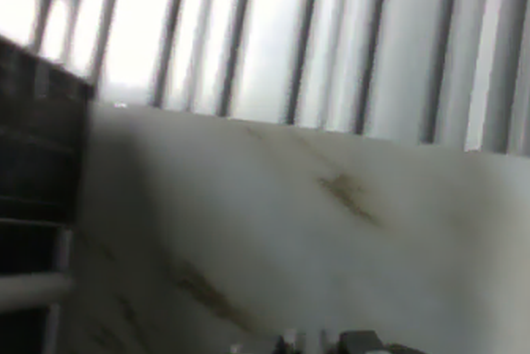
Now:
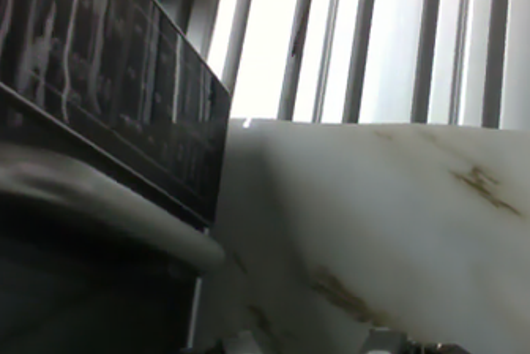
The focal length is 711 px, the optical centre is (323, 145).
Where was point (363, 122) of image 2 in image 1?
[235, 115]
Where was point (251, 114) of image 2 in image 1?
[122, 92]
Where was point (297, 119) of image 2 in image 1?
[168, 101]
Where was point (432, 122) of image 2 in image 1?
[304, 122]
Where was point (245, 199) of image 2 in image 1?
[112, 190]
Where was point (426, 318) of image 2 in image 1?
[282, 317]
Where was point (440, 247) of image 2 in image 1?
[301, 250]
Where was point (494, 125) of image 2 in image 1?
[363, 130]
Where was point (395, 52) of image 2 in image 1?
[272, 43]
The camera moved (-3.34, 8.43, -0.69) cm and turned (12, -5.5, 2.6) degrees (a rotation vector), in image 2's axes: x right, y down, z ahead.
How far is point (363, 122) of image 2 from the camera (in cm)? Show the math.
Match in image 1: (235, 115)
Lens distortion: small
Without the rotation = (235, 115) rotated by (-12, 5.5, -2.6) degrees = (305, 267)
Parallax in y = 267 − 122 = 145 px
Pixels from centre = 267 − 145 = 122 px
Depth = (focal length × move down − pixels from centre × move ahead) / parallax = (711 × 8.43 − 122 × (-0.69)) / 145 = (5993.73 − (-84.18)) / 145 = 6077.91 / 145 = 41.9 cm
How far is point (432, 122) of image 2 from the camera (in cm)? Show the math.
Match in image 1: (304, 122)
Lens distortion: small
Without the rotation = (304, 122) rotated by (-12, 5.5, -2.6) degrees = (375, 272)
Parallax in y = 272 − 122 = 150 px
Pixels from centre = 272 − 145 = 127 px
Depth = (focal length × move down − pixels from centre × move ahead) / parallax = (711 × 8.43 − 127 × (-0.69)) / 150 = (5993.73 − (-87.63)) / 150 = 6081.36 / 150 = 40.5 cm
